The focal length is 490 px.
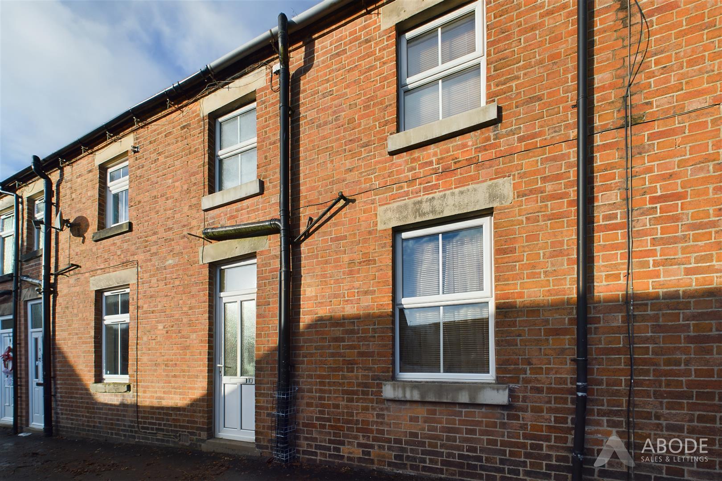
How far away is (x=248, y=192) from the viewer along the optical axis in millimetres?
6965

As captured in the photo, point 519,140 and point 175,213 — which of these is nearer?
point 519,140

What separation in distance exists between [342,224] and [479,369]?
2.31 meters

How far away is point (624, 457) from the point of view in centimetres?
394

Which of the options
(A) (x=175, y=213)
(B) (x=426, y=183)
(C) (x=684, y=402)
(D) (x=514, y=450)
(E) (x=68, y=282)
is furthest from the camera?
(E) (x=68, y=282)

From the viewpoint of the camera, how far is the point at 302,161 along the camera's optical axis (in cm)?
645

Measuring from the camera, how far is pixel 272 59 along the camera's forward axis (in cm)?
700

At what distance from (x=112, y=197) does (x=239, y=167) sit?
3.73m

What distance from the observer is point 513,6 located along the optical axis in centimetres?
495

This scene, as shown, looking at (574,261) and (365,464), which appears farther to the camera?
(365,464)

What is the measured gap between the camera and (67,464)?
23.9 feet

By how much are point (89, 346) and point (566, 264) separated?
8.79 metres

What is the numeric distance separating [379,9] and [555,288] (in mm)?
3943

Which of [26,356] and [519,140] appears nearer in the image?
[519,140]

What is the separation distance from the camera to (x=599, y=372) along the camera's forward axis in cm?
411

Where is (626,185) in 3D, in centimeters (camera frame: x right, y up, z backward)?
(228, 47, -416)

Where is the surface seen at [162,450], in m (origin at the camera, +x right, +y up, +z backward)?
(-3.06, -3.24, -7.49)

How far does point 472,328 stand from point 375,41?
143 inches

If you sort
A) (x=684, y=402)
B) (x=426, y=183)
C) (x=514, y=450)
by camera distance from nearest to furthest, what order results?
1. (x=684, y=402)
2. (x=514, y=450)
3. (x=426, y=183)

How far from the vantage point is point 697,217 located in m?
3.86

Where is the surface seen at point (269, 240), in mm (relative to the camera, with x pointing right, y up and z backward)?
(-1256, -3, -6656)

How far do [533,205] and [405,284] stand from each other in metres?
1.68

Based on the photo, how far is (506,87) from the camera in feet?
16.2
